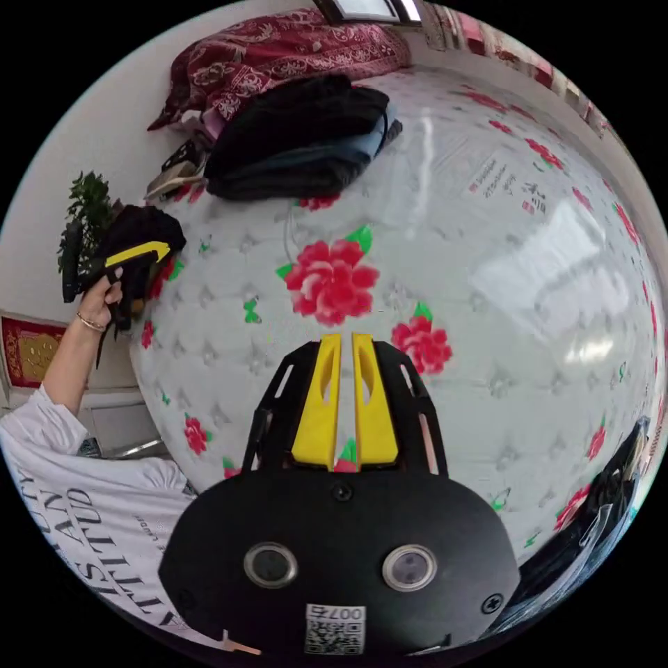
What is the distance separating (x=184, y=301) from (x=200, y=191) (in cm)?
46.8

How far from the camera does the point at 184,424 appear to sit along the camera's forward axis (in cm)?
37.2

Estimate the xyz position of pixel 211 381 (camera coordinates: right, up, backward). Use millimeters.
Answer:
(-251, -87, -357)

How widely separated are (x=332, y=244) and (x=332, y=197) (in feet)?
0.40

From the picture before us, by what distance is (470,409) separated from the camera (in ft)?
0.76

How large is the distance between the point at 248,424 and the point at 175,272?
1.611 ft

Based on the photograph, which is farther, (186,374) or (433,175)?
(186,374)

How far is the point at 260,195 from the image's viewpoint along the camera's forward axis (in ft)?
1.24

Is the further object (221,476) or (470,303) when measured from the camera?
(221,476)

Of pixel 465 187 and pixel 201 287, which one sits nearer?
pixel 465 187

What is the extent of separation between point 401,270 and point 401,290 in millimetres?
35

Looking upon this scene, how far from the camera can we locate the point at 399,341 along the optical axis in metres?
0.28

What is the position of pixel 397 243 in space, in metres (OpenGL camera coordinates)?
(0.110, 0.161, -0.293)

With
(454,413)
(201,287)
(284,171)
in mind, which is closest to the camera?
(454,413)

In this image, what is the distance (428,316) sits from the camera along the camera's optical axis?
10.52 inches

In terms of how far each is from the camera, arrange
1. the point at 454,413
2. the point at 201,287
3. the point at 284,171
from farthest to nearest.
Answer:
the point at 201,287 > the point at 284,171 > the point at 454,413

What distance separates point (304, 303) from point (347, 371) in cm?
13.4

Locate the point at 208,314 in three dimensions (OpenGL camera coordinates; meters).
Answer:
(-0.273, 0.055, -0.381)

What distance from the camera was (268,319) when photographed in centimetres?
33.6

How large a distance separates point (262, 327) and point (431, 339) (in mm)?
280

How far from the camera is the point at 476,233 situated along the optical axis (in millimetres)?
258

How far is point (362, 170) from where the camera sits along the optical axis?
0.31m

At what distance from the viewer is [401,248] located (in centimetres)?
29.1
